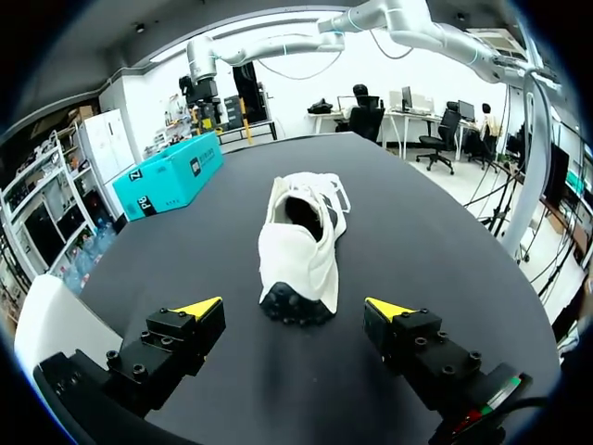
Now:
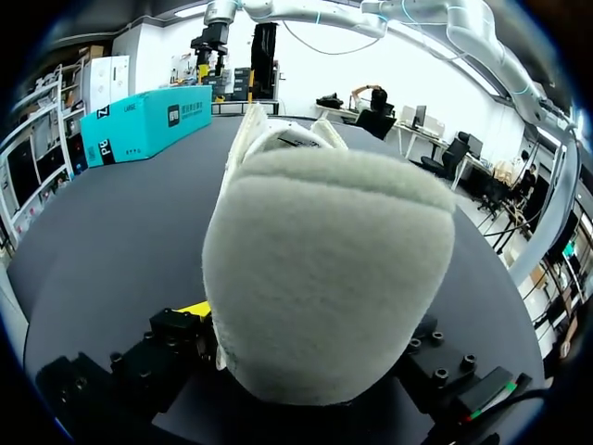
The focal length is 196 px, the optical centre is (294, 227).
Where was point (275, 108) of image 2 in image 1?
[272, 127]
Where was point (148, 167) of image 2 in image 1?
[191, 212]
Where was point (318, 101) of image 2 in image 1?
[309, 110]
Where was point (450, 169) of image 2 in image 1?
[448, 141]
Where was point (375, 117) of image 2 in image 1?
[365, 112]
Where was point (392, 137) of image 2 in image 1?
[387, 126]
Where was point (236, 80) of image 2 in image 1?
[228, 109]
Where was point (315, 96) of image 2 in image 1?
[305, 106]
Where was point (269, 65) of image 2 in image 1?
[254, 88]
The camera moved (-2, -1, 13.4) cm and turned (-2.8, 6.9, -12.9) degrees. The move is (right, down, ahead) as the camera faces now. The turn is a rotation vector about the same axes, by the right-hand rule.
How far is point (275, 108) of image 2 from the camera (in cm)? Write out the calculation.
Match in image 1: (272, 127)
Lens distortion: too large to triangulate
Estimated depth ≈ 242.9 cm
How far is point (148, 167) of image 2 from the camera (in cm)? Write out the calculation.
Match in image 1: (191, 212)
Lens distortion: too large to triangulate
Estimated depth ≈ 29.4 cm
